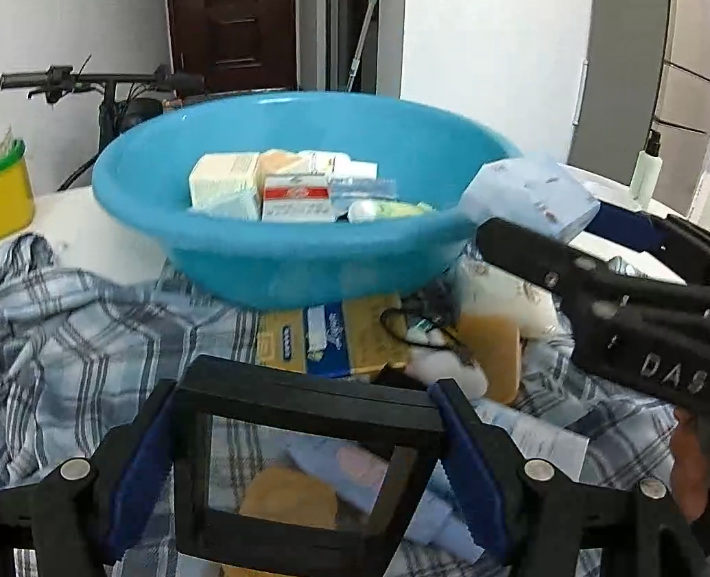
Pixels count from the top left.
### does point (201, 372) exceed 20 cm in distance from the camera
no

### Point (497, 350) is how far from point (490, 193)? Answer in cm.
about 11.9 cm

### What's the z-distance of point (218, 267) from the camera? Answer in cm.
about 24.3 cm

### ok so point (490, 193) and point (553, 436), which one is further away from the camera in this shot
point (553, 436)

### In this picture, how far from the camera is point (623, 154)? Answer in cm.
about 148.7 cm

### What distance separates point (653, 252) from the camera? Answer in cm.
about 17.2 cm

